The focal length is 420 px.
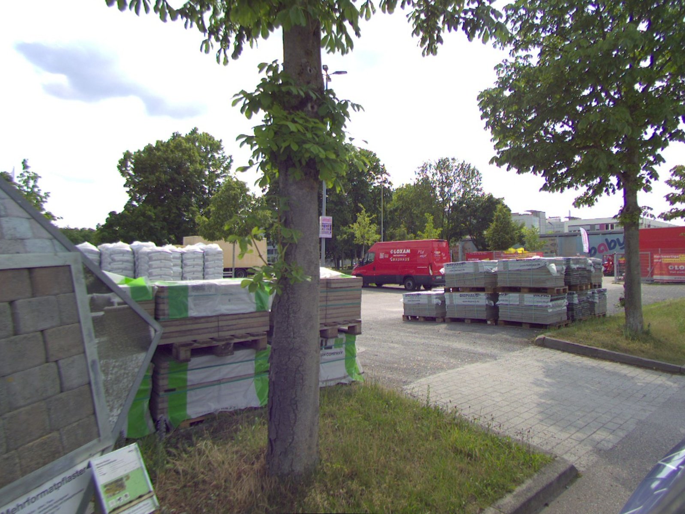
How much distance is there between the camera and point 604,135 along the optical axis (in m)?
7.28

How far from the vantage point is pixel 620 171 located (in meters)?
7.65

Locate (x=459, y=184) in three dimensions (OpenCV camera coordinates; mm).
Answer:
(19034, -11292, 69671)

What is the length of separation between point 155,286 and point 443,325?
725cm

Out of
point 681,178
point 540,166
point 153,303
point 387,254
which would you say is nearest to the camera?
point 153,303

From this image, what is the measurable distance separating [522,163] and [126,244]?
13.2m

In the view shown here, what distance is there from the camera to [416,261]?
72.8 ft

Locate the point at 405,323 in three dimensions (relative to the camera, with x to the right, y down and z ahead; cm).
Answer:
(149, 152, 1016)

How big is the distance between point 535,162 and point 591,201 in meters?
2.78

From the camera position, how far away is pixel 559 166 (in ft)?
24.1

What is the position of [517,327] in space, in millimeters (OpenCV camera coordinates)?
(3549, 1377, 8760)

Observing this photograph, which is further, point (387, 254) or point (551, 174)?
point (387, 254)

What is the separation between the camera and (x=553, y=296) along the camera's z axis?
355 inches

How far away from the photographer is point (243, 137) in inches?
96.3

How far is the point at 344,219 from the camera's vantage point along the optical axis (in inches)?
2651

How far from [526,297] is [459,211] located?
2284 inches

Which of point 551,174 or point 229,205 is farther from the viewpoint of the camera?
point 229,205

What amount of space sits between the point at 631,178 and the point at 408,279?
15225 millimetres

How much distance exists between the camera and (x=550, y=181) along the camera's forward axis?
7953mm

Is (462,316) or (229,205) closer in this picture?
(462,316)

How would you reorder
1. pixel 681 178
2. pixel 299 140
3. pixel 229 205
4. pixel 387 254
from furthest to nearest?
pixel 387 254
pixel 229 205
pixel 681 178
pixel 299 140

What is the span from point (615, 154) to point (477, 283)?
3525mm

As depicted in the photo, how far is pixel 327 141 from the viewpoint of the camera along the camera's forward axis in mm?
2530
